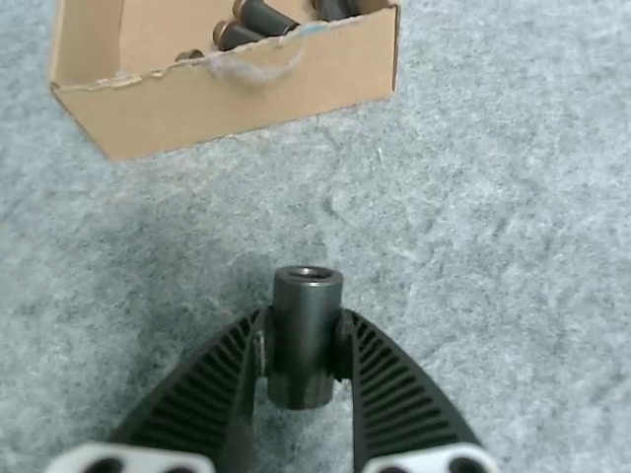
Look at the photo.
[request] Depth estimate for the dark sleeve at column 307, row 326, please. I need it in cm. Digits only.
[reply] 11.3
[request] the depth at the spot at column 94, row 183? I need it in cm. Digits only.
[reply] 22.1
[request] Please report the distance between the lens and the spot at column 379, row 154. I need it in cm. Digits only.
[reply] 21.1
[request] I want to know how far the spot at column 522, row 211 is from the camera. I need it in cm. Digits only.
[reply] 18.8
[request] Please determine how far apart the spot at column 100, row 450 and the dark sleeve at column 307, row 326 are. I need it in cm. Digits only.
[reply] 5.5
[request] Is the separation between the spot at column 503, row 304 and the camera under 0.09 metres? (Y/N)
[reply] N
